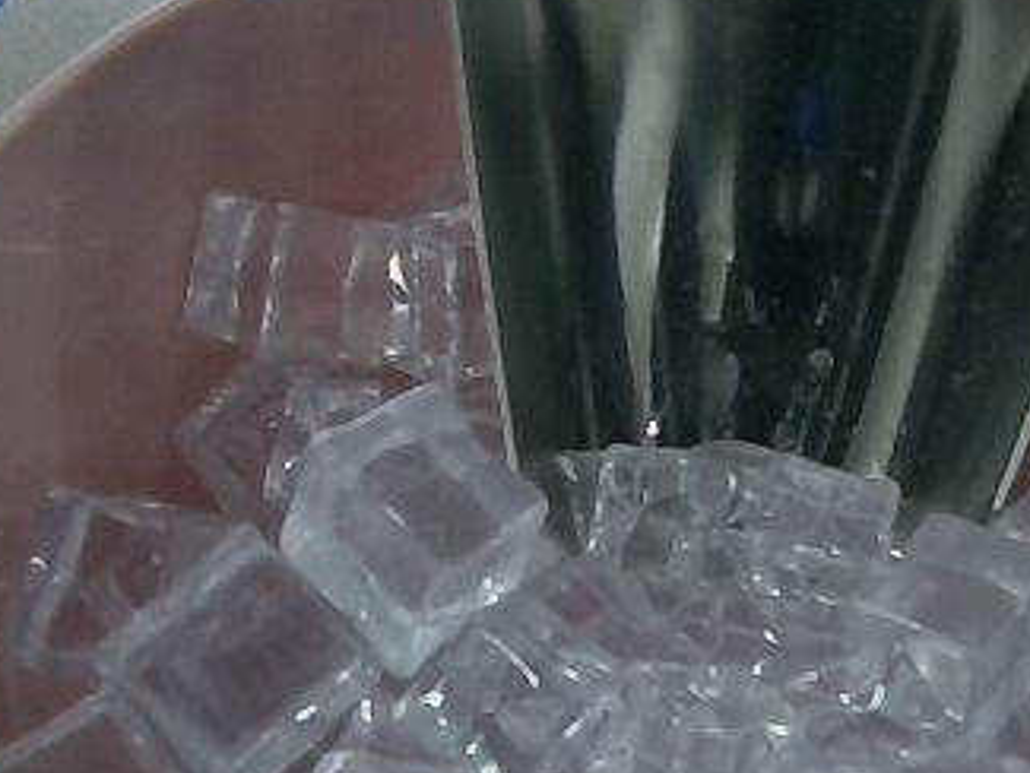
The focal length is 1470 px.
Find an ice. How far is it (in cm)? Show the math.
Location: (461, 530)
Edge pixels: (325, 593), (483, 451)
Apparent size = √((483 − 325)² + (593 − 451)²) = 212 px
True size ≈ 2.5 cm
Depth = focal length × true size ÷ apparent size = 1470 × 2.5 ÷ 212 = 17.3 cm
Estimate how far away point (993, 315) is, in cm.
19.3
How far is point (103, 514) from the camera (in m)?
0.187
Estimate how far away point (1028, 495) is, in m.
0.206
